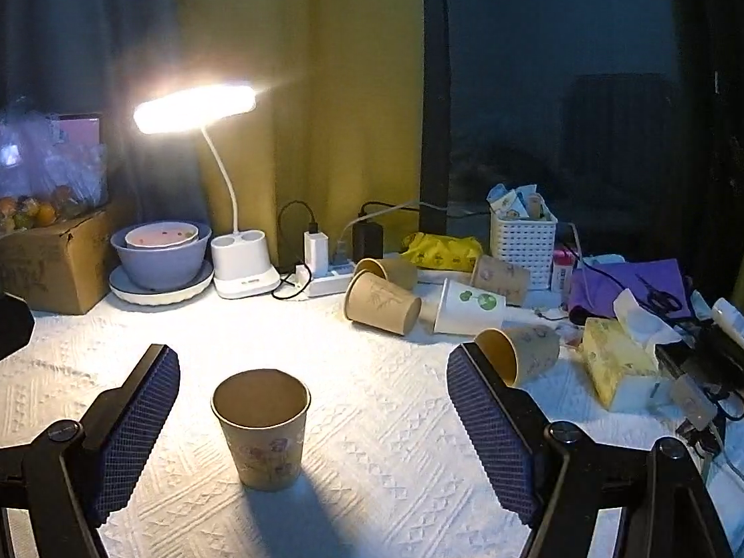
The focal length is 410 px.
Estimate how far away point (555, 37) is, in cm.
65.7
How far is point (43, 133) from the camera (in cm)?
57.8
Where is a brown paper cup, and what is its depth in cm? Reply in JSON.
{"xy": [376, 303], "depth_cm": 49.3}
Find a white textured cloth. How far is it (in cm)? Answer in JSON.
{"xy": [390, 550], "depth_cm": 21.7}
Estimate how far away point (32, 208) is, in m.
0.505
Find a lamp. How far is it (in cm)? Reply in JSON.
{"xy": [242, 254], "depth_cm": 64.4}
